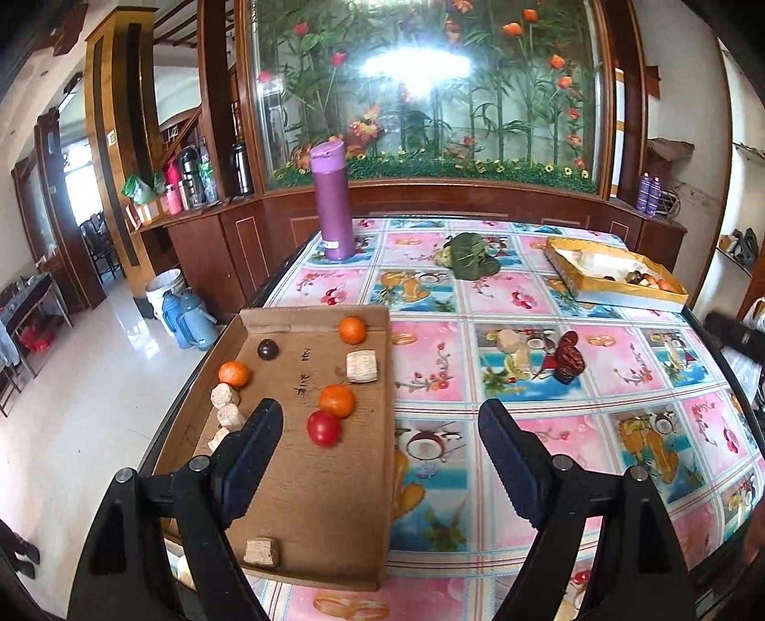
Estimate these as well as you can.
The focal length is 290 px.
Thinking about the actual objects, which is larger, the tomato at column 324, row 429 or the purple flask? purple flask
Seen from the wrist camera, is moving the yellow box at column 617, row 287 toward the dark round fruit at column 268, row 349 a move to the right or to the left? left
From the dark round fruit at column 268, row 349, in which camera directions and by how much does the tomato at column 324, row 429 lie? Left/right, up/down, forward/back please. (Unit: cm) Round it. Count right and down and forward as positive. (9, 6, -10)
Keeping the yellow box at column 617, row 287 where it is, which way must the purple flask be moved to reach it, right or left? right
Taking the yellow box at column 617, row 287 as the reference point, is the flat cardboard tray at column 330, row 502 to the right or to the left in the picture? left
